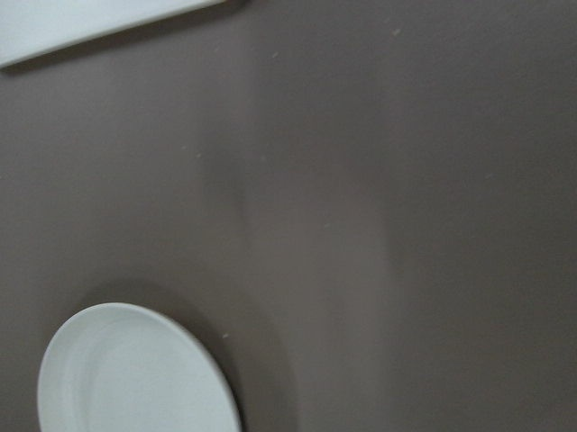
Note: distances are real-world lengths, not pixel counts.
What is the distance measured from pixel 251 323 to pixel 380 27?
0.214 m

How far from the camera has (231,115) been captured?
29.3 centimetres

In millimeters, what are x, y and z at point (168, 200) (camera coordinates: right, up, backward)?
(-93, 11, -320)

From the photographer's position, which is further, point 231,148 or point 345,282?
point 231,148

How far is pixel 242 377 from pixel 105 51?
275 mm

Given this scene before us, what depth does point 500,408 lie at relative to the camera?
0.791ft

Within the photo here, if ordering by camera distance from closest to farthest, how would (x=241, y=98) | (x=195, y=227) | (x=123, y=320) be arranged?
(x=241, y=98) → (x=195, y=227) → (x=123, y=320)

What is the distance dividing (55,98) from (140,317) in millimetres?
201

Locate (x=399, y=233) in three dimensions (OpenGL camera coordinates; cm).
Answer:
(6.7, -1.2, -25.5)

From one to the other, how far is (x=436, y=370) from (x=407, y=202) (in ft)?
0.339

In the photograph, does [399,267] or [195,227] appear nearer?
[399,267]

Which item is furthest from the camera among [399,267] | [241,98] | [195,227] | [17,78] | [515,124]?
[17,78]

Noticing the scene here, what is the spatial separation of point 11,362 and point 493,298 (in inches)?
17.23

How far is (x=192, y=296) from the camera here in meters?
0.318

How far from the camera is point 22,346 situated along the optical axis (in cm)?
40.0

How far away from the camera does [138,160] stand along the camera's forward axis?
1.073 feet

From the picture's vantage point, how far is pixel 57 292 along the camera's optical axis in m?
0.375

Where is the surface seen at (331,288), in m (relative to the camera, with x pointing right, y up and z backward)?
(0.027, -0.049, -0.275)

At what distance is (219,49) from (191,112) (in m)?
0.049

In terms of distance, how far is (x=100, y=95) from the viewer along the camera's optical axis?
0.337m

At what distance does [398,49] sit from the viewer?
0.810 ft

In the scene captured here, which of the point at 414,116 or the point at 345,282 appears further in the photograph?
the point at 345,282

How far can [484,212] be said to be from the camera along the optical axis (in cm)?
23.6
